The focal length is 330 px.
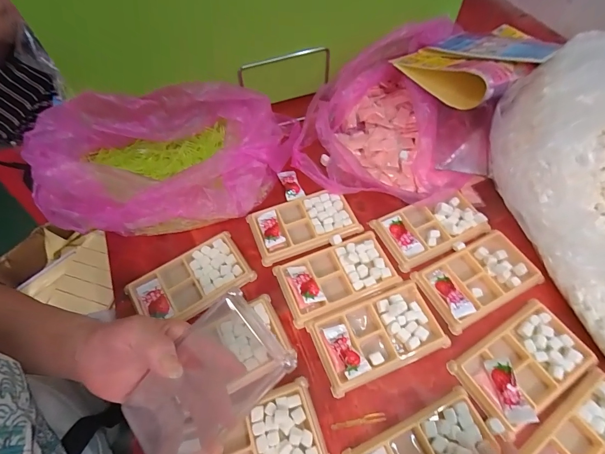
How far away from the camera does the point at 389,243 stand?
0.427 meters

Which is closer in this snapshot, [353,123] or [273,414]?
[273,414]

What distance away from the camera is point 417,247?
41.6 centimetres

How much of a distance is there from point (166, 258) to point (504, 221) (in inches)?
17.72

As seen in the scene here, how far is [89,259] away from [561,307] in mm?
1006

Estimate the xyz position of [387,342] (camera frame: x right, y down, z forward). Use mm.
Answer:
(92, 125, 358)

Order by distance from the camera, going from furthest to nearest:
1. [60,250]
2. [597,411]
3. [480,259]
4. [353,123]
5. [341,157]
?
[60,250]
[353,123]
[341,157]
[480,259]
[597,411]

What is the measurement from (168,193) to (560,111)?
492 millimetres

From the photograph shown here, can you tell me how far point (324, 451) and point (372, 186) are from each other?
0.307 m

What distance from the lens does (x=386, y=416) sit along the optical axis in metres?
0.328

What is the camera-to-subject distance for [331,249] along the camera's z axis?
0.415 meters

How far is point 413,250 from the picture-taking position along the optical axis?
1.367ft

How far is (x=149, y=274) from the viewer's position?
0.398 metres

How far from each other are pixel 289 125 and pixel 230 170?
0.174 meters

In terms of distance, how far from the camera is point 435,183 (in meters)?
0.457

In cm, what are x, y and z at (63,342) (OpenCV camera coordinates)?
(-20.5, 9.9, 28.2)

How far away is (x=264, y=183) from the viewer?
1.546ft

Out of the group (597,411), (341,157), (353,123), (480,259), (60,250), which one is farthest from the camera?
(60,250)

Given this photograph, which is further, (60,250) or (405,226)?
(60,250)

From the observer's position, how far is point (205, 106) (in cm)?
49.3

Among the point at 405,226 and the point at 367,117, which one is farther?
the point at 367,117

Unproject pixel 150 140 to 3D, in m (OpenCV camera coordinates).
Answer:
(-0.230, -0.131, 0.499)
